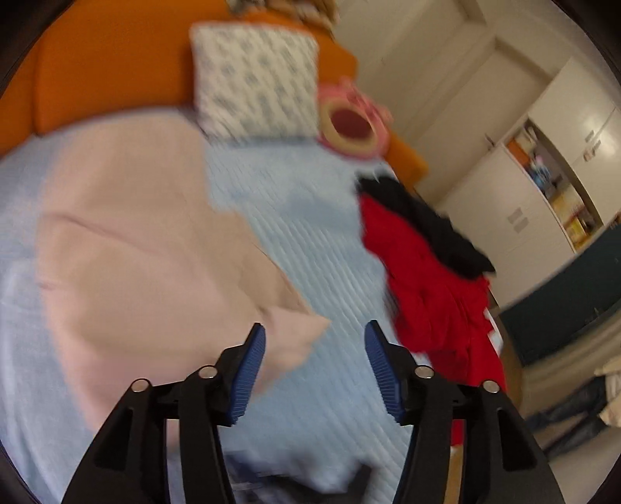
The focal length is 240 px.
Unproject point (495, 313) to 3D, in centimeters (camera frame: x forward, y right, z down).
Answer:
(172.5, 170.9, 45.2)

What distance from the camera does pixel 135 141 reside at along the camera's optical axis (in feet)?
1.413

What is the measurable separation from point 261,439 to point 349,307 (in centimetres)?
25.6

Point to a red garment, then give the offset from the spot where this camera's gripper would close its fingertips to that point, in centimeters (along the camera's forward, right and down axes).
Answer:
(435, 295), offset (33.7, 26.6, 3.1)

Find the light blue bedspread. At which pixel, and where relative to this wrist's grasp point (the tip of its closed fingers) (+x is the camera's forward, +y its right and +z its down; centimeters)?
(311, 248), offset (32.0, -0.2, -6.5)

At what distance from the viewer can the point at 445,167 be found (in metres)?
1.946

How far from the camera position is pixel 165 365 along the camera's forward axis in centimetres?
21.6

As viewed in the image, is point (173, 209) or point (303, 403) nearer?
point (303, 403)

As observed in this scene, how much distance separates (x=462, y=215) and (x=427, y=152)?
795 mm

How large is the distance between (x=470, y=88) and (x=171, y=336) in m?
2.611

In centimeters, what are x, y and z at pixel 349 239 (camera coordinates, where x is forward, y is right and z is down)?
(52.1, 8.1, -5.5)

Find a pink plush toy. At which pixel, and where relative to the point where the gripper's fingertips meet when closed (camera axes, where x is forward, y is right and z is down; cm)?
(351, 120), offset (60.2, 14.1, -54.5)

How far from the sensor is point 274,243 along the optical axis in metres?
0.418

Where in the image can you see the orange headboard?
(109,74)

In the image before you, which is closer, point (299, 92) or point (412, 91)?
point (299, 92)

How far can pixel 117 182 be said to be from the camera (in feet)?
1.142

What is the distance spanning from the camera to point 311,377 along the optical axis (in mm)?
304

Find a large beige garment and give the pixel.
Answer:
(148, 256)

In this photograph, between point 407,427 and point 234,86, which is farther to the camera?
point 234,86

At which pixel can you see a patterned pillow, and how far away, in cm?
[256,81], 50.4 cm

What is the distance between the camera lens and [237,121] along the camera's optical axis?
0.545m

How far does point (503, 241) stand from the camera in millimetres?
1479

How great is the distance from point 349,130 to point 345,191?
0.909ft
